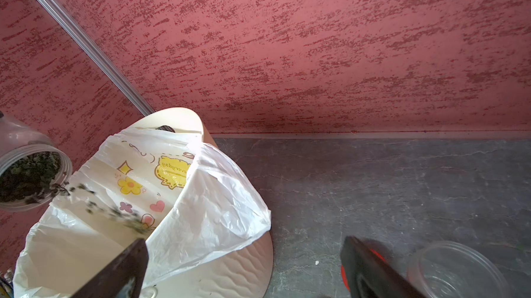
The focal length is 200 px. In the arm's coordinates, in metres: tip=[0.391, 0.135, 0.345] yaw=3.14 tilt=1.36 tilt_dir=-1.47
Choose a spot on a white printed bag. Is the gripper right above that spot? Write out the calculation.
White printed bag: pixel (214, 210)
Going straight down, the gripper lands: below the picture
Error right in the picture: about -0.059 m
Error up in the picture: about 0.066 m
Picture right, in the arm's axes = (cos(yaw), sin(yaw)) = (cos(3.14), sin(3.14)) = (-1.000, 0.002)
Picture up, in the arm's axes = (-sin(yaw), cos(yaw)) = (-0.002, -1.000)
Move = error right * picture right + error up * picture up = -0.059 * (-1.000, 0.002) + 0.066 * (-0.002, -1.000) = (0.059, -0.066) m
New position = tip + move = (0.391, 0.135) + (0.059, -0.066) = (0.450, 0.069) m
Distance to move = sqrt(0.059^2 + (-0.066)^2) = 0.089 m
Lined up (within 0.02 m)? 0.089 >= 0.02, so no
